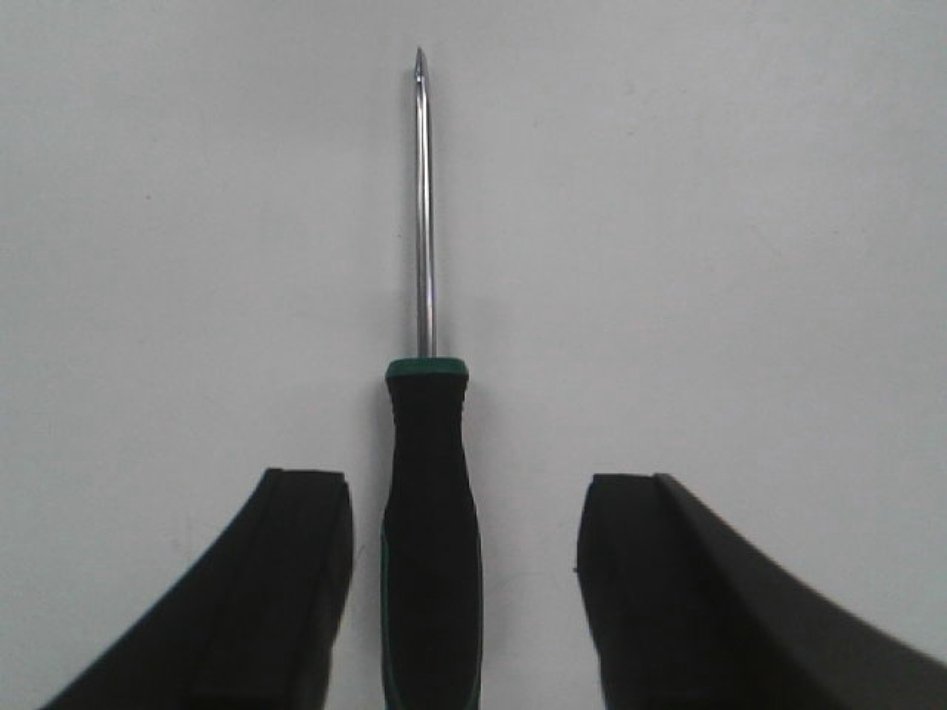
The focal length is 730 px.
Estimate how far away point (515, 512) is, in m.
0.24
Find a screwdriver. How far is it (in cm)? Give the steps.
Position in the image: (432, 576)
Edge pixels: (386, 378), (466, 378)
Apparent size = 466 - 386 = 80 px
True size ≈ 2.4 cm
Distance = focal length · true size / apparent size = 730 · 2.4 / 80 = 21.9 cm
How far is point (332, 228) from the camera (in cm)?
24.2
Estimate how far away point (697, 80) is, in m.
0.26
